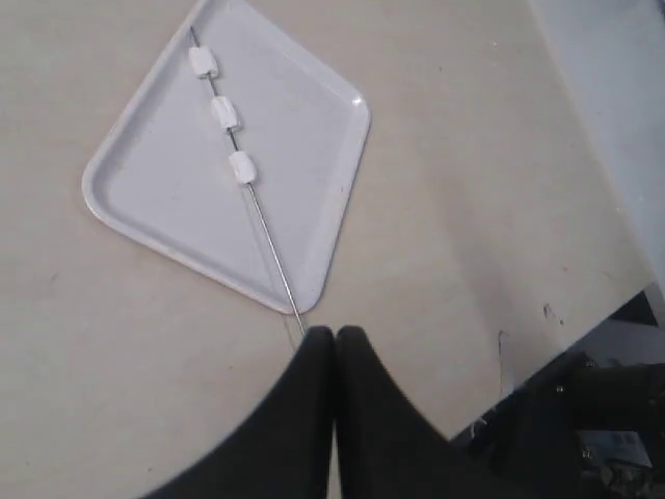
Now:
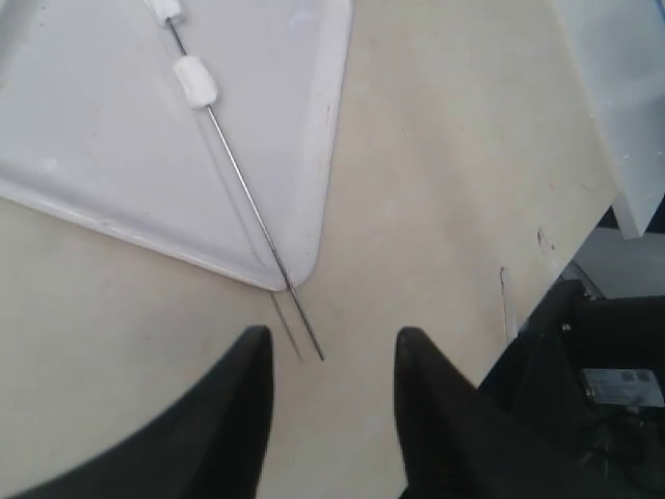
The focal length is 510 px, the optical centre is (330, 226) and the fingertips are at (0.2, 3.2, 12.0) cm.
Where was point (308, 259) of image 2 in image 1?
[312, 294]
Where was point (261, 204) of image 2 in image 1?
[281, 251]
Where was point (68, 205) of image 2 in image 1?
[152, 238]
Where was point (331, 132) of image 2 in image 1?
[343, 205]
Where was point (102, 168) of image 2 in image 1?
[175, 218]
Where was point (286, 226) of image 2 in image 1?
[299, 268]
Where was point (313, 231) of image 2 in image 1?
[319, 274]
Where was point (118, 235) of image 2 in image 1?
[182, 261]
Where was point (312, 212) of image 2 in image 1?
[320, 261]
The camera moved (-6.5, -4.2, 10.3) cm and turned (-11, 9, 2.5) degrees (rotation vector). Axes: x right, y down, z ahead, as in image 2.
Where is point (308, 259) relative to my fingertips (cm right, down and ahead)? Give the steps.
Match in image 1: (312, 294)
Lens distortion: small
Corrected for the turn = (312, 294) rotated by (11, -9, -2.5) degrees = (232, 198)
Disparity in x = 232 - 308 = -76 px
Pixels from centre = 232 - 330 = -98 px
Depth = (focal length * move right - pixels from centre * move ahead) / disparity = (510 * (-6.5) - (-98) * 10.3) / (-76) = (-3315 - (-1009.4)) / (-76) = -2305.6 / (-76) = 30.3 cm
Right of the camera = (x - centre x) * depth / focal length = (308 - 330) * 30.3 / 510 = -1.3 cm
Down from the camera = (y - centre y) * depth / focal length = (259 - 226) * 30.3 / 510 = 2.0 cm
From the fingertips = (right, down, depth) - fingertips = (-1.3, 2.0, 30.3) - (0.2, 3.2, 12.0) = (-1.5, -1.2, 18.3) cm
If I closed now, would that point be between the fingertips? no
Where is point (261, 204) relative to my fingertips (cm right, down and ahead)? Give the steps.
Match in image 1: (281, 251)
Lens distortion: small
Corrected for the turn = (281, 251) rotated by (11, -9, -2.5) degrees = (196, 156)
Disparity in x = 196 - 261 = -65 px
Pixels from centre = 196 - 330 = -134 px
Depth = (focal length * move right - pixels from centre * move ahead) / disparity = (510 * (-6.5) - (-134) * 10.3) / (-65) = (-3315 - (-1380.2)) / (-65) = -1934.8 / (-65) = 29.8 cm
Right of the camera = (x - centre x) * depth / focal length = (261 - 330) * 29.8 / 510 = -4.0 cm
Down from the camera = (y - centre y) * depth / focal length = (204 - 226) * 29.8 / 510 = -1.3 cm
From the fingertips = (right, down, depth) - fingertips = (-4.0, -1.3, 29.8) - (0.2, 3.2, 12.0) = (-4.2, -4.5, 17.8) cm
If I closed now, would that point be between the fingertips? no
